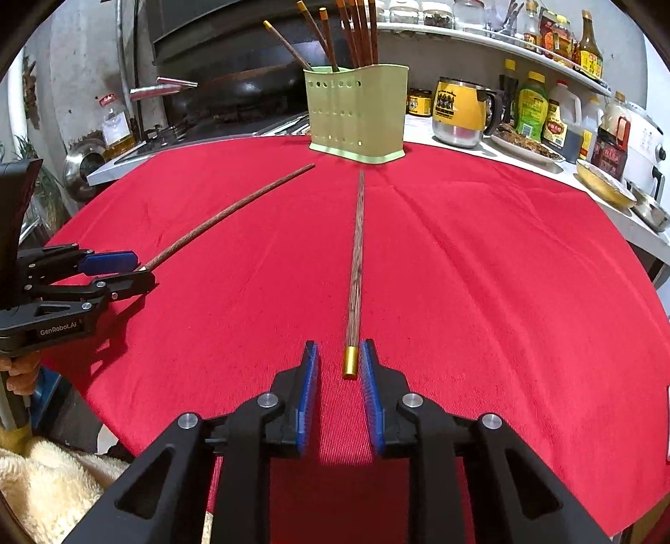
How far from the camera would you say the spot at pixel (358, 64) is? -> 24.2 cm
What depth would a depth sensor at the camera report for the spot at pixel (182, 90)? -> 47.9 cm
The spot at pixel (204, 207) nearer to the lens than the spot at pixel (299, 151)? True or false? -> True
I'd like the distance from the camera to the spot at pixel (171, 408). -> 10.8 cm
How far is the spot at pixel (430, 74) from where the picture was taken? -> 60.6 cm
